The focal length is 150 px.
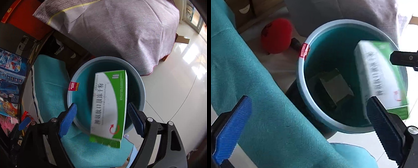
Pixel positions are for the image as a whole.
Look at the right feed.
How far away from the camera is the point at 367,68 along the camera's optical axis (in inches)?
10.07

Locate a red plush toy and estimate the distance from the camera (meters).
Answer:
[276,38], 0.618 meters

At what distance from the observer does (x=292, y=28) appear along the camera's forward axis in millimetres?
682

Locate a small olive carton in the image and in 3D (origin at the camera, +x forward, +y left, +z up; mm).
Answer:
[335, 87], at (415, -57, -10)

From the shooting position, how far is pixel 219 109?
17.1 centimetres

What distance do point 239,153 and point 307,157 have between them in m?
0.085

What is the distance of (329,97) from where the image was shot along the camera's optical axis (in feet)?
1.329

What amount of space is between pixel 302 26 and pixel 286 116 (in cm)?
38.9

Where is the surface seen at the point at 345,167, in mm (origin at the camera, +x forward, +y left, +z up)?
(181, -41, -114)

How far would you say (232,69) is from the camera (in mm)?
188

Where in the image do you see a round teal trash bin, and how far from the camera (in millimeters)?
(303,70), 262 millimeters

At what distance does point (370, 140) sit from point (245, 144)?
634 millimetres

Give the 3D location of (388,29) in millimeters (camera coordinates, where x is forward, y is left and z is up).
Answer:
(314, -177, 119)

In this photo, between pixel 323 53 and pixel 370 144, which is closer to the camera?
pixel 323 53

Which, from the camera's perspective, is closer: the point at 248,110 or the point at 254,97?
the point at 248,110

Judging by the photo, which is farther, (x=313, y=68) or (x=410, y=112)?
(x=410, y=112)

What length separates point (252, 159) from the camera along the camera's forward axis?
0.164m

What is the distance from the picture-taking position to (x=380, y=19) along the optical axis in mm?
306

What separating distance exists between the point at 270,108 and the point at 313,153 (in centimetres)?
7.9

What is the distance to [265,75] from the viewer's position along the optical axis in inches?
7.95
